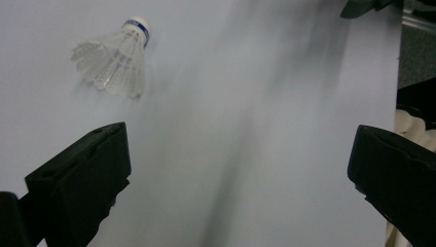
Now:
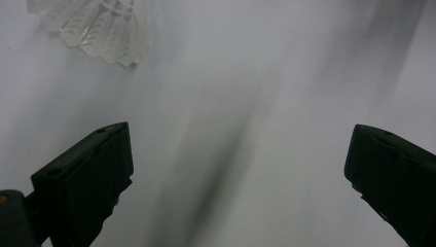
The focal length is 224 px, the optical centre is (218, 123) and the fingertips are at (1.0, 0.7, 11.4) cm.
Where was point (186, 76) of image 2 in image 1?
[174, 99]
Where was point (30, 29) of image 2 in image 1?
[76, 82]
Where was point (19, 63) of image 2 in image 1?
[68, 103]
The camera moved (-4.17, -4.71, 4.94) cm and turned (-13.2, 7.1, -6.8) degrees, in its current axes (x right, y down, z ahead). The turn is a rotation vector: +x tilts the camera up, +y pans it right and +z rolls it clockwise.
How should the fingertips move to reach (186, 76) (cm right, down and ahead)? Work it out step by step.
In image 1: (174, 99)
Lens distortion: small
Without the rotation = (174, 99) rotated by (13.2, -7.1, 6.8) degrees = (148, 35)
Disparity in y = 35 - 76 = -41 px
Pixels from centre = 35 - 123 = -88 px
Depth = (focal length · move down - pixels from centre · move ahead) / disparity = (224 · (-4.71) - (-88) · 4.94) / (-41) = (-1055.04 - (-434.72)) / (-41) = -620.32 / (-41) = 15.1 cm
Right of the camera = (x - centre x) · depth / focal length = (186 - 218) · 15.1 / 224 = -2.2 cm
Down from the camera = (y - centre y) · depth / focal length = (76 - 123) · 15.1 / 224 = -3.2 cm
From the fingertips = (right, down, depth) - fingertips = (-2.2, -3.2, 15.1) - (1.0, 0.7, 11.4) = (-3.2, -3.9, 3.7) cm
Between the fingers? no
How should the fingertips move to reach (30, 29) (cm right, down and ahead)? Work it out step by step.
In image 1: (76, 82)
Lens distortion: small
Without the rotation = (76, 82) rotated by (13.2, -7.1, 6.8) degrees = (29, -4)
Disparity in y = -4 - 29 = -33 px
Pixels from centre = -4 - 123 = -127 px
Depth = (focal length · move down - pixels from centre · move ahead) / disparity = (224 · (-4.71) - (-127) · 4.94) / (-33) = (-1055.04 - (-627.38)) / (-33) = -427.66 / (-33) = 13.0 cm
Right of the camera = (x - centre x) · depth / focal length = (30 - 218) · 13.0 / 224 = -10.9 cm
Down from the camera = (y - centre y) · depth / focal length = (29 - 123) · 13.0 / 224 = -5.5 cm
From the fingertips = (right, down, depth) - fingertips = (-10.9, -5.5, 13.0) - (1.0, 0.7, 11.4) = (-11.9, -6.2, 1.6) cm
Between the fingers? no
